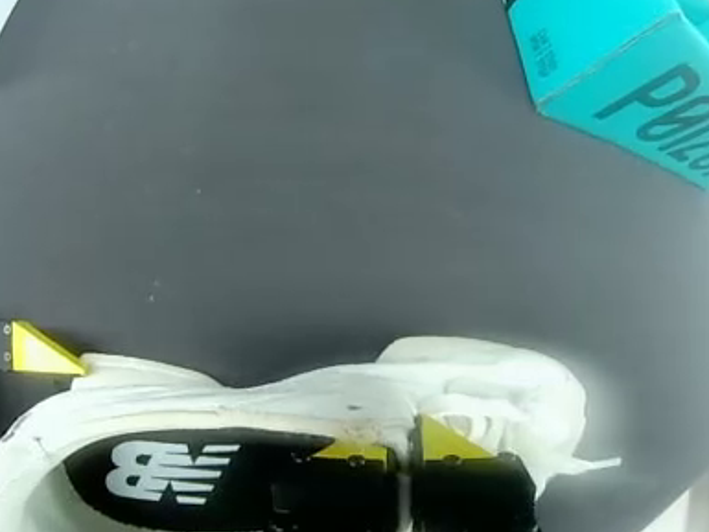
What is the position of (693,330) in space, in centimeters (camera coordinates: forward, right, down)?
(31.9, 38.9, 7.5)

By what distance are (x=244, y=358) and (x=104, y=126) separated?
0.157 m

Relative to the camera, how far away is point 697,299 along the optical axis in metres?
0.331

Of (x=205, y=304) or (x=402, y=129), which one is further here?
(x=402, y=129)

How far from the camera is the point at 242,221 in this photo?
0.199m

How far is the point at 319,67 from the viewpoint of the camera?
0.755ft

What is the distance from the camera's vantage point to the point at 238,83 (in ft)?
0.695

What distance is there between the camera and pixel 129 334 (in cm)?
17.2

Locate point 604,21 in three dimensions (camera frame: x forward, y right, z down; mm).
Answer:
(193, 170, -179)

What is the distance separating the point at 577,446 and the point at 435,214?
20.8 centimetres

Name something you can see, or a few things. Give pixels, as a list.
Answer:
- tongue (383, 422)

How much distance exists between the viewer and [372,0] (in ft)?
0.840

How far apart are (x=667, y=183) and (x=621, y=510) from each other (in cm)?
37.4

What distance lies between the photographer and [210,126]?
0.665ft

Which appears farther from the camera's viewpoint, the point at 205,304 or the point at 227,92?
the point at 227,92

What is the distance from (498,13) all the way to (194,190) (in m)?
0.317

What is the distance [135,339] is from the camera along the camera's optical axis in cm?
17.2

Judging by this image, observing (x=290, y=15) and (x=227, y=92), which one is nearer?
(x=227, y=92)
